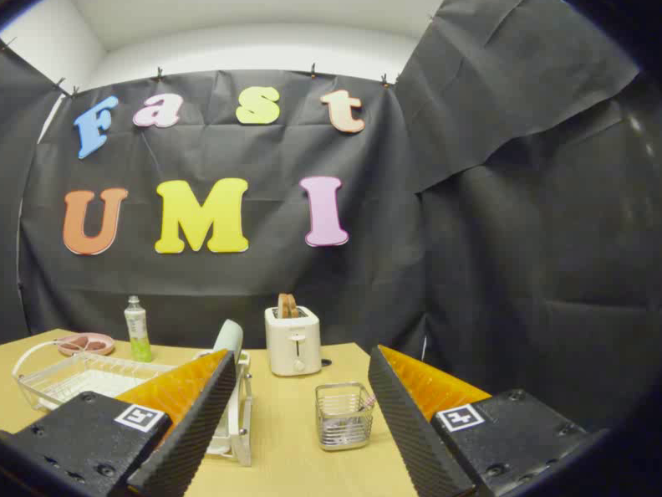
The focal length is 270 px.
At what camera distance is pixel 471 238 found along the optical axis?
777 mm

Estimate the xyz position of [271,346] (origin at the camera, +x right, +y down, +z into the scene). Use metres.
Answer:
(-0.136, 0.266, 0.584)

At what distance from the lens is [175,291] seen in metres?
0.826

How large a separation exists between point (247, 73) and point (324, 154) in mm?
663

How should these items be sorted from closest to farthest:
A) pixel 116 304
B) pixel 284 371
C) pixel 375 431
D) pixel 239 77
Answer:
1. pixel 375 431
2. pixel 284 371
3. pixel 116 304
4. pixel 239 77

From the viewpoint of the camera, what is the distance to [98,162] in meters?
0.746

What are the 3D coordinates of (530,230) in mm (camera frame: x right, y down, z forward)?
(503, -48, 534)

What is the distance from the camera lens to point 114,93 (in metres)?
0.761

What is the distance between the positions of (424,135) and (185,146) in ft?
3.218

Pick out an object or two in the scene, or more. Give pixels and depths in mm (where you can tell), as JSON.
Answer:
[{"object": "table", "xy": [282, 472]}, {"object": "wire basket", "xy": [343, 415]}, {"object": "toaster", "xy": [292, 340], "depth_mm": 576}, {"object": "upright plate", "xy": [228, 340]}, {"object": "dish rack", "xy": [85, 376]}]

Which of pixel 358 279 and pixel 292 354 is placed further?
pixel 358 279

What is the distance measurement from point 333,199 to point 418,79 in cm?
76.9

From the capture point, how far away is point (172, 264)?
0.837m

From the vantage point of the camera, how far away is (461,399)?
0.083 metres

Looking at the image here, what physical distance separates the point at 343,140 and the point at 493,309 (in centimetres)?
96.8

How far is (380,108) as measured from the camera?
3.761ft

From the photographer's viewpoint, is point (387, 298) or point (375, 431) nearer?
point (375, 431)

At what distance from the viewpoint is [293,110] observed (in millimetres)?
1071
